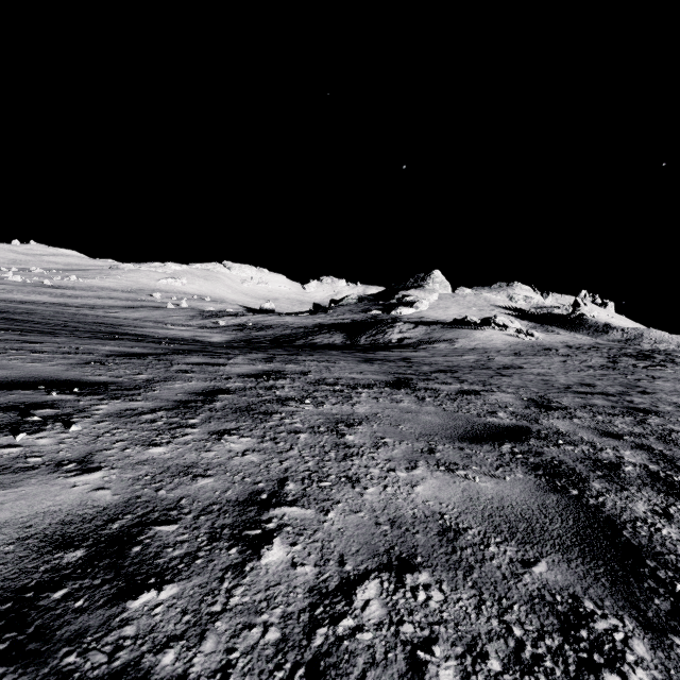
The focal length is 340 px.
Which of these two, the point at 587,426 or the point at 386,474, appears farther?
the point at 587,426

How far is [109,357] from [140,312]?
5029 cm

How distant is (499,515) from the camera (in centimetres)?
161

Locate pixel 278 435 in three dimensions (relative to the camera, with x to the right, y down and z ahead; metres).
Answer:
(-0.42, 0.65, 2.34)

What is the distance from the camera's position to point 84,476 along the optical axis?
1.52 m

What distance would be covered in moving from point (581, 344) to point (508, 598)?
1250 inches

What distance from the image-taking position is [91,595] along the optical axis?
3.03ft

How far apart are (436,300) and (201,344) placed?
63.8m

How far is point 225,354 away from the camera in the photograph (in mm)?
6887

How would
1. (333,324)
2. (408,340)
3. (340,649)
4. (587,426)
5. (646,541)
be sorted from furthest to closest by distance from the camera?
(333,324) → (408,340) → (587,426) → (646,541) → (340,649)

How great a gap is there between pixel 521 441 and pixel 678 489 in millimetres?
958

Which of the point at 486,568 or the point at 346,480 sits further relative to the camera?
the point at 346,480

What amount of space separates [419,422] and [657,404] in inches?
269

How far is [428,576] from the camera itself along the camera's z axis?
1150 mm

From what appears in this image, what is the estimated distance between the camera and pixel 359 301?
242 ft

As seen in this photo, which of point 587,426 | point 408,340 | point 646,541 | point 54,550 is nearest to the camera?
point 54,550

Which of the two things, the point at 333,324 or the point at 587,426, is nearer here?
the point at 587,426

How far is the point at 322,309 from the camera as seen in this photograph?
6506cm

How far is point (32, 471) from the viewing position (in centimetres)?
151

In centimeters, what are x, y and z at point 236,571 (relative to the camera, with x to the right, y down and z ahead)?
(-33, 73, 107)

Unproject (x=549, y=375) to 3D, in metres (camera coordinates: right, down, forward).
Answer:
(7.14, 1.21, 11.56)

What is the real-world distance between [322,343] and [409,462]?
2437cm

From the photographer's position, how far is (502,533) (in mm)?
1458
